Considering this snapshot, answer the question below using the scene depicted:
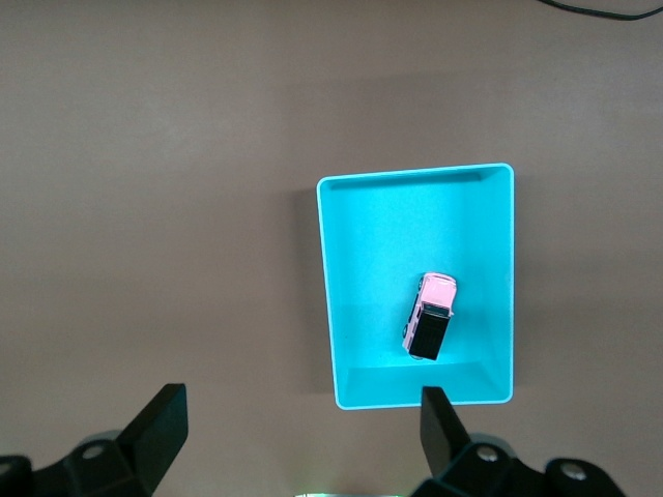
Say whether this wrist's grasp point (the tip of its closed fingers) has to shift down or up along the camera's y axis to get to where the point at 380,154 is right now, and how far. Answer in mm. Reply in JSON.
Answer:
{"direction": "up", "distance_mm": 198}

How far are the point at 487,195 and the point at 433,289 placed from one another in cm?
15.1

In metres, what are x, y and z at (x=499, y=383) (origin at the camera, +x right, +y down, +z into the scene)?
(0.230, 0.185, 0.553)

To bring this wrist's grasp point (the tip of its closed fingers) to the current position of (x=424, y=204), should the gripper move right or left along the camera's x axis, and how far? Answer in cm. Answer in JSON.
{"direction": "right", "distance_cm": 14.4}

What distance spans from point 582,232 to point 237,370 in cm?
57.2

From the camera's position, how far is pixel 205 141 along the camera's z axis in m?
0.590

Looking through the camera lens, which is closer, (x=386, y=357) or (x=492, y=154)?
(x=492, y=154)

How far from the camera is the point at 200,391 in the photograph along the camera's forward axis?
2.182ft

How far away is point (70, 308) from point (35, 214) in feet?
0.517

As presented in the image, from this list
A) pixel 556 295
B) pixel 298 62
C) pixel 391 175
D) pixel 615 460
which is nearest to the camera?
pixel 391 175

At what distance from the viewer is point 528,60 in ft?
1.791

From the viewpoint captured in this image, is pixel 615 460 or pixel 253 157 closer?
pixel 253 157

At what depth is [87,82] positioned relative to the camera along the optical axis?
0.584 meters

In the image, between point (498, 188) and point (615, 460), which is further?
point (615, 460)

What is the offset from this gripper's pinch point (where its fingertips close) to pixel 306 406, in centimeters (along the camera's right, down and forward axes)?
(-3.5, 19.8, 49.6)

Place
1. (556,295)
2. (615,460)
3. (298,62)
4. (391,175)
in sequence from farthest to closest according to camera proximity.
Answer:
(615,460)
(556,295)
(298,62)
(391,175)

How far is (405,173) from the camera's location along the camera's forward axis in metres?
0.500

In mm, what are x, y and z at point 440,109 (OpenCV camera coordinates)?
(151, -199, 564)

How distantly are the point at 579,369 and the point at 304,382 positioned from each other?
0.435 m

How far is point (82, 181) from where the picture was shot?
0.612 metres

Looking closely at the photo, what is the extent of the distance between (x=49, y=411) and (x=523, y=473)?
827 mm

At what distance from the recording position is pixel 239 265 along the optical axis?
0.622 metres

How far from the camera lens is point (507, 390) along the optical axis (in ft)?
1.746

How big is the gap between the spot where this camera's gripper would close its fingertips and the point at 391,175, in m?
0.374

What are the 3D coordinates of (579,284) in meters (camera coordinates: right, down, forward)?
(0.369, 0.051, 0.597)

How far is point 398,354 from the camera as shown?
0.635 metres

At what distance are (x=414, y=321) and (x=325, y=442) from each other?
271 mm
